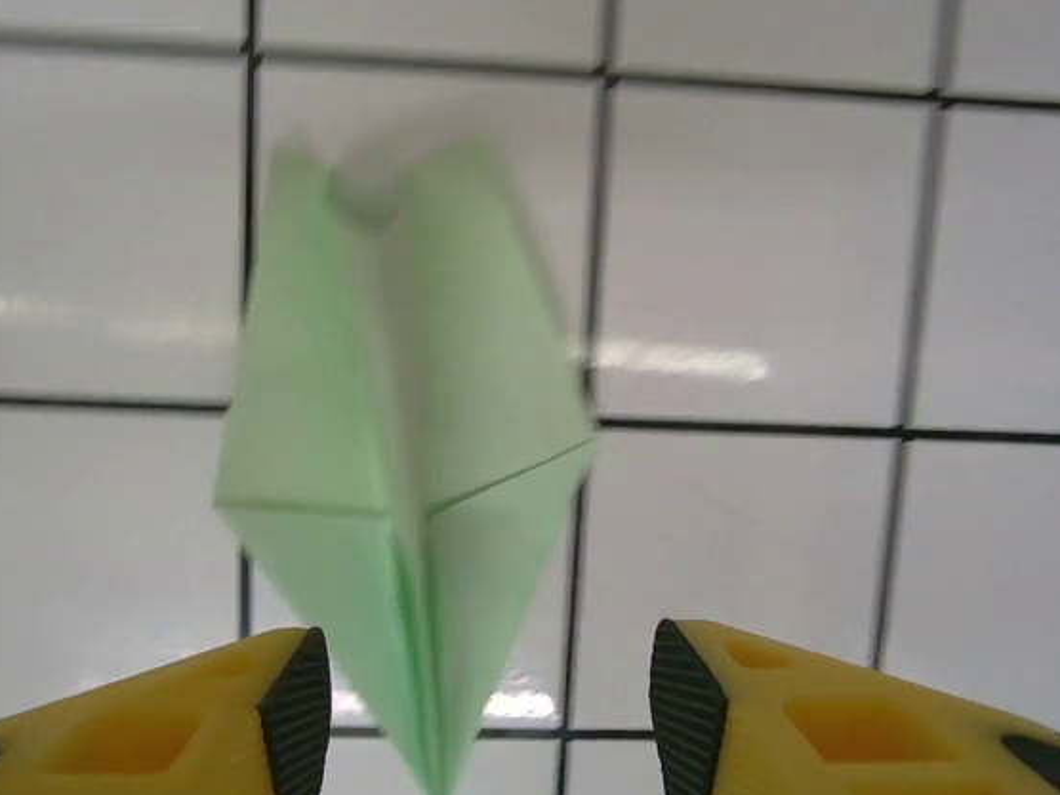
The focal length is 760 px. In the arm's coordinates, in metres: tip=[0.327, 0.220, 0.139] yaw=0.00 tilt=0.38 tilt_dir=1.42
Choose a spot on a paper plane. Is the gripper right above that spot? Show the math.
Paper plane: at (408, 473)
Where the gripper would land: (460, 461)
Offset right in the picture ≈ -0.015 m
Offset up in the picture ≈ -0.003 m
Picture right, in the arm's axes = (cos(yaw), sin(yaw)) = (cos(0.00), sin(0.00)) = (1.000, 0.000)
Picture up, in the arm's axes = (-sin(yaw), cos(yaw)) = (0.000, 1.000)
Move = offset right × picture right + offset up × picture up = -0.015 × (1.000, 0.000) + (-0.003) × (0.000, 1.000) = (-0.015, -0.003) m
New position = tip + move = (0.327, 0.220) + (-0.015, -0.003) = (0.312, 0.217) m
Length of the move = √((-0.015)² + (-0.003)²) = 0.015 m
Lined up (within 0.02 m)? 0.015 < 0.02, so yes
